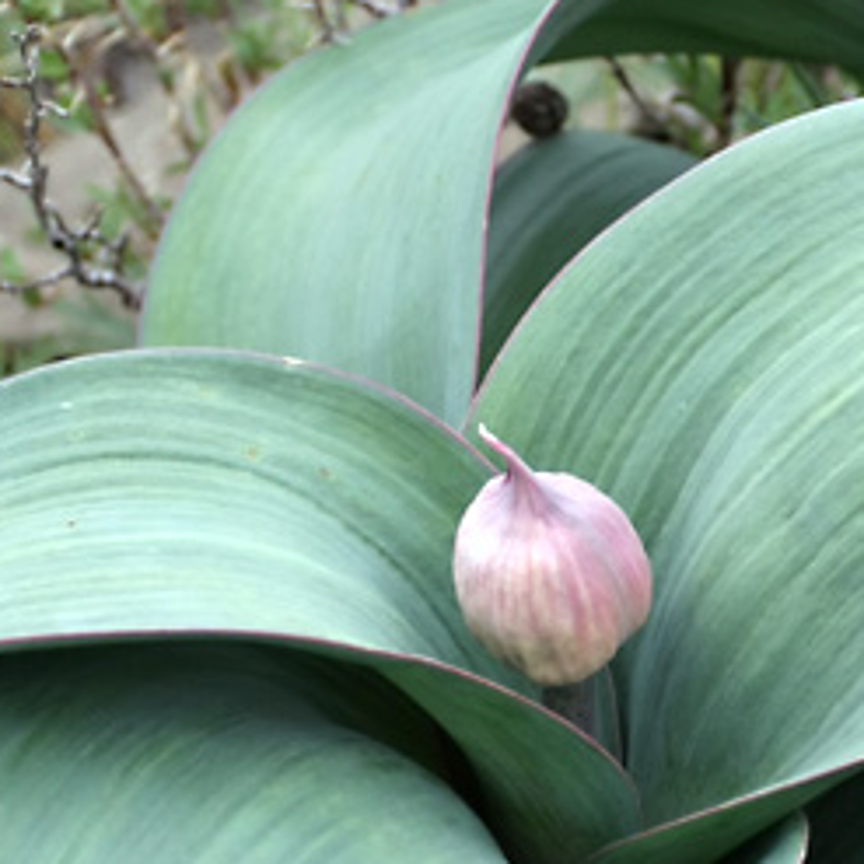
Tell me the distance from the viewpoint to the pink flower bud located at <550, 571>.
0.627 m
depth from camera for point <274, 858>
0.612 m
In three-dimensional space, how far apart are the pink flower bud located at <550, 571> and point <372, 498>?
0.050 m
What is the depth value of point <372, 498>?
0.667 m
What's the camera's distance to point <725, 487>?
0.666 m
